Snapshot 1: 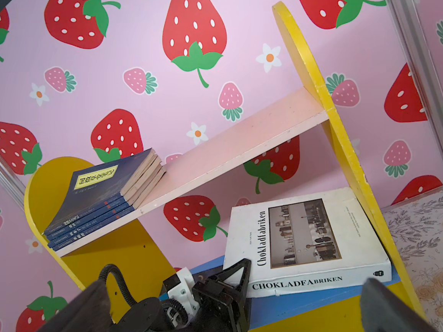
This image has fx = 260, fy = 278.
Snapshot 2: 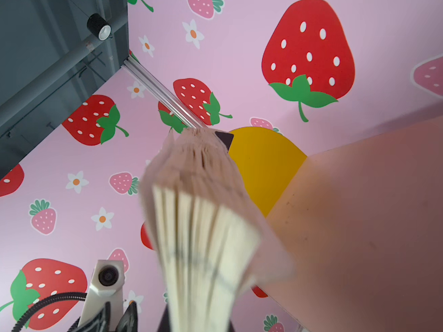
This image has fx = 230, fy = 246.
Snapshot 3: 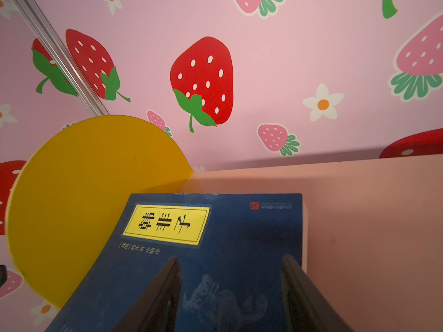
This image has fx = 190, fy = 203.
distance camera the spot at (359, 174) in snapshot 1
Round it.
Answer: About 0.32 meters.
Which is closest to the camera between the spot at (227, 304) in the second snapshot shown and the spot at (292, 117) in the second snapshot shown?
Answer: The spot at (227, 304) in the second snapshot shown.
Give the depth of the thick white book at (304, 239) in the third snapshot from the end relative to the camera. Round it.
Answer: About 0.45 meters.
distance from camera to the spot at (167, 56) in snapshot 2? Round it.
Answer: About 0.65 meters.
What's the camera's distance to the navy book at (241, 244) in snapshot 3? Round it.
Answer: About 0.13 meters.
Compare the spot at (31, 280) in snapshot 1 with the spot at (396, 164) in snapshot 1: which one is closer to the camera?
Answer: The spot at (396, 164) in snapshot 1.
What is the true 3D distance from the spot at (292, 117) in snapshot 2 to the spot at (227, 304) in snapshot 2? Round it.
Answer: About 0.52 meters.
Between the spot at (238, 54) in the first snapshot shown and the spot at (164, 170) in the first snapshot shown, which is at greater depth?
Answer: The spot at (238, 54) in the first snapshot shown.
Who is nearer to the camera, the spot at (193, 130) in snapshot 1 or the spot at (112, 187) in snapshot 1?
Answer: The spot at (112, 187) in snapshot 1.
